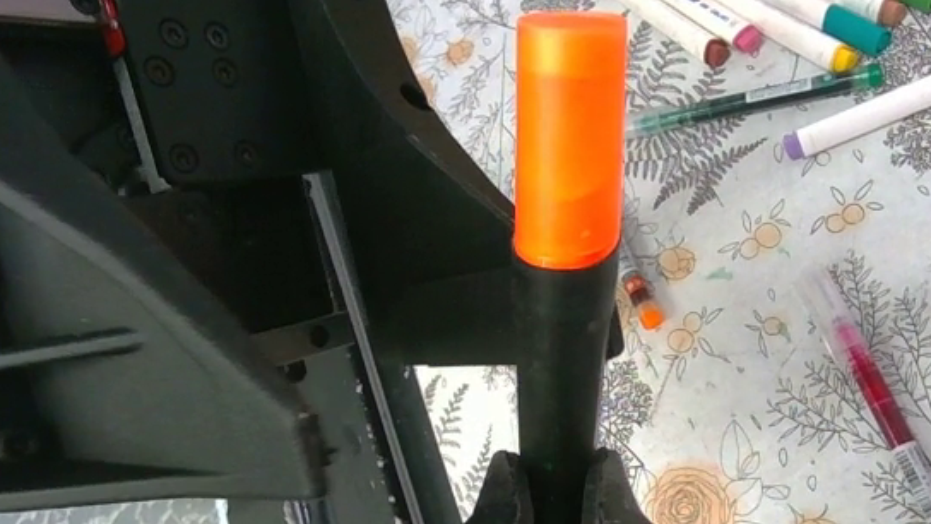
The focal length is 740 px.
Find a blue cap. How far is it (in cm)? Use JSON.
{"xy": [851, 28], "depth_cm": 32.8}
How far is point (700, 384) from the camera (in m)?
0.331
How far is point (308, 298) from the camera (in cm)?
19.2
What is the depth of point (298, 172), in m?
0.177
